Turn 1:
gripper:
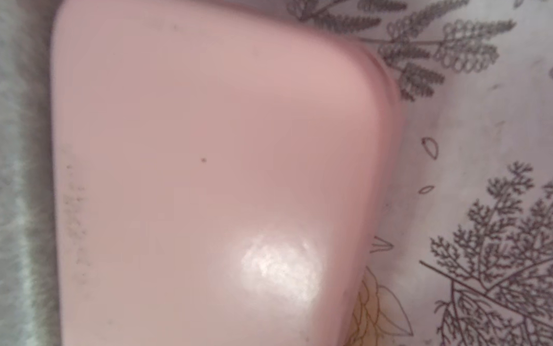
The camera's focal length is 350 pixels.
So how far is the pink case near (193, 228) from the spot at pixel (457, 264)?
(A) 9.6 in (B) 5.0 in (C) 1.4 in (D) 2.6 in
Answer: D
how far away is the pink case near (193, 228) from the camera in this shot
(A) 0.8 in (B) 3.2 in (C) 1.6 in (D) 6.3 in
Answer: B
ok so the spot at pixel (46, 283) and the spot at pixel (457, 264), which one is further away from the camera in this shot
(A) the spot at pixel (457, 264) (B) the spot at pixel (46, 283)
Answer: B
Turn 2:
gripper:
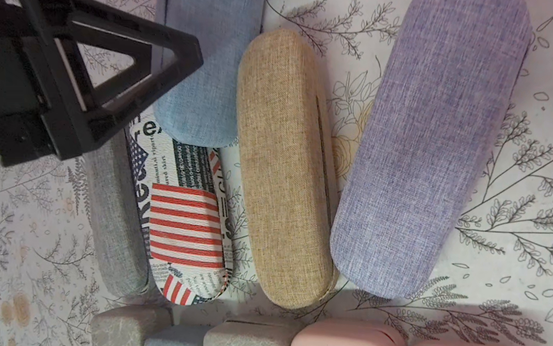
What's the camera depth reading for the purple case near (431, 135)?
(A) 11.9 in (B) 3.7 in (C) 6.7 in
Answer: C
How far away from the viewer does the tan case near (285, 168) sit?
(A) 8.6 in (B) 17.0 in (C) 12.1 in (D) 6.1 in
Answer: A
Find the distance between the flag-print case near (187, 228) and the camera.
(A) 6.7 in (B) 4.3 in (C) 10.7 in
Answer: C
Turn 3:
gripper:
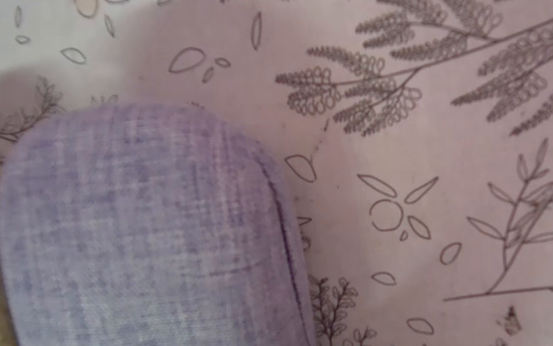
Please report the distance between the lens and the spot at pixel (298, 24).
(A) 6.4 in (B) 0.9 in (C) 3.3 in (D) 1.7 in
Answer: C
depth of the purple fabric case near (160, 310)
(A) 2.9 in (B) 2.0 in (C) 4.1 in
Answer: A
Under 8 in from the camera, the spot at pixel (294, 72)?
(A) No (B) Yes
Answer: B
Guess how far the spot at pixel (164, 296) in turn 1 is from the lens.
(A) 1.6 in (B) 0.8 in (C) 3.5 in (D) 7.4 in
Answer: C
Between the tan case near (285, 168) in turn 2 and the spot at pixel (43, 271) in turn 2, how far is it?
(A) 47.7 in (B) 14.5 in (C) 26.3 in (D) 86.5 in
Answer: B
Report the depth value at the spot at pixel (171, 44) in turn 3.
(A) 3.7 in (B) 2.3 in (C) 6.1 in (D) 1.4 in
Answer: A
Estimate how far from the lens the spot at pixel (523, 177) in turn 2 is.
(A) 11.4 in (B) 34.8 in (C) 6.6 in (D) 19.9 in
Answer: C
